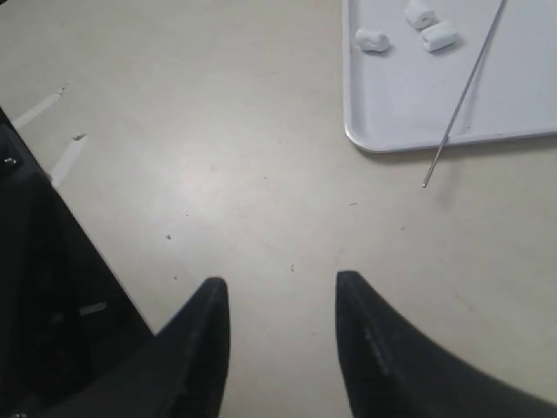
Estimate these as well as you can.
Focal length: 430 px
Prompt: Which way is the tray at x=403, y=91 from the gripper, left or right?
Response: right

Prompt: how far till the fingertips are even with the tray
Response: 27 cm

Prompt: In image space from the wrist cam, does the gripper go up or down toward the tray?
Response: up

